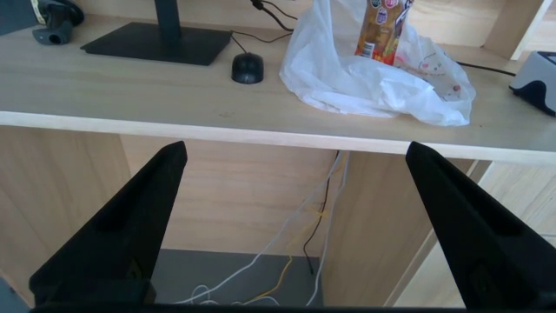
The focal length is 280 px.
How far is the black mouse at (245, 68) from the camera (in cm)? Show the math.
True span ≈ 4.8 cm
Opposite edges: (232, 68), (263, 68)
Span in pixels = 263 − 232 = 31 px
Distance = focal length × true span / span in pixels = 280 × 4.8 / 31 = 43.4 cm
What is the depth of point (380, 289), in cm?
63.3
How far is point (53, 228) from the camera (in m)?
0.656
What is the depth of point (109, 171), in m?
0.838
